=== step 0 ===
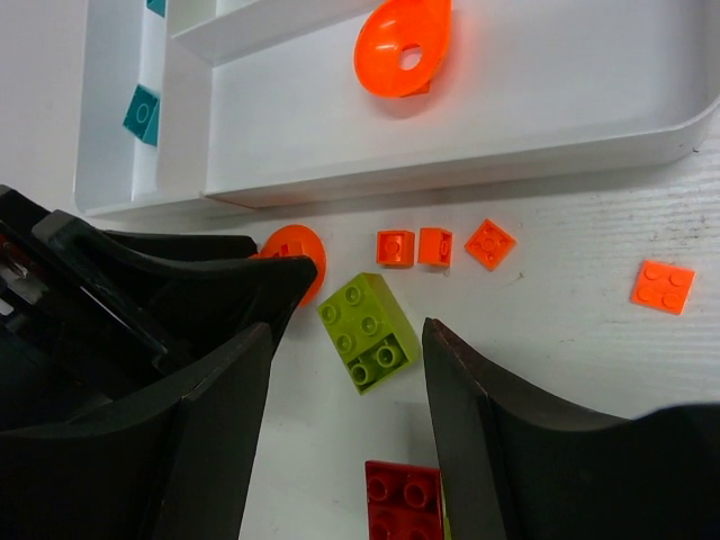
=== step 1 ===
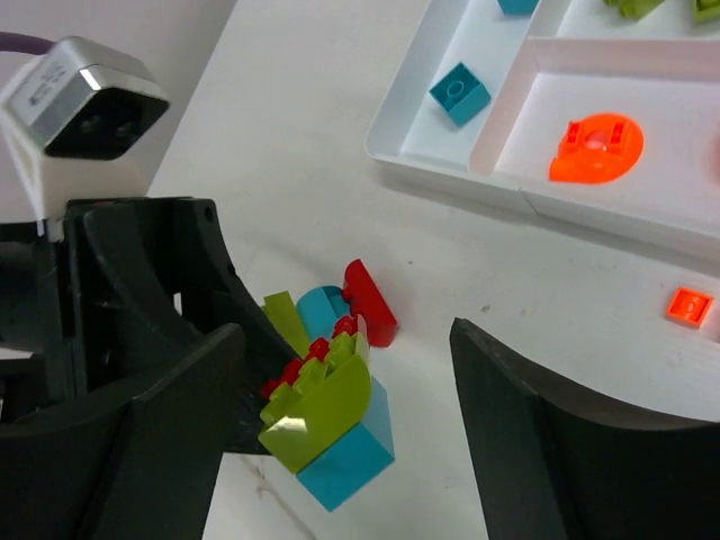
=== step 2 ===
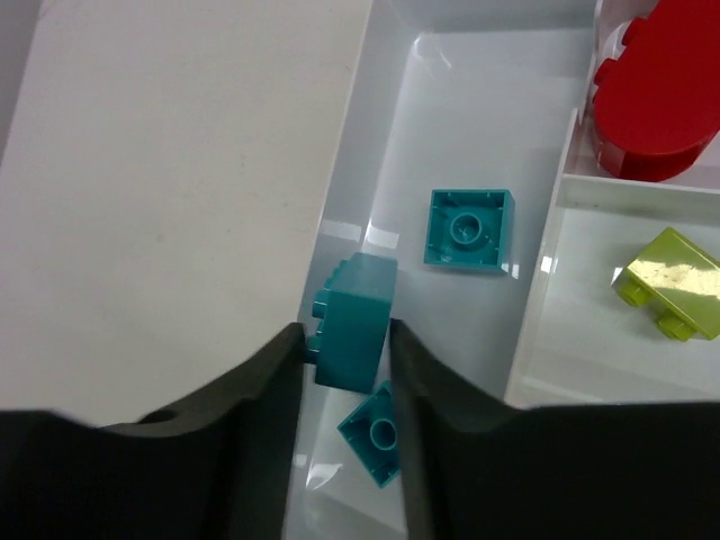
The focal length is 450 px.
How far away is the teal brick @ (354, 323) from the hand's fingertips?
0.8 inches
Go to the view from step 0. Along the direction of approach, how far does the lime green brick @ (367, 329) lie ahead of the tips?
1.1 inches
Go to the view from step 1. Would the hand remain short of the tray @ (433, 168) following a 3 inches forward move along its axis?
Yes
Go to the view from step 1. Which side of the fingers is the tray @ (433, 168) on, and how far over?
Right by 2.1 inches
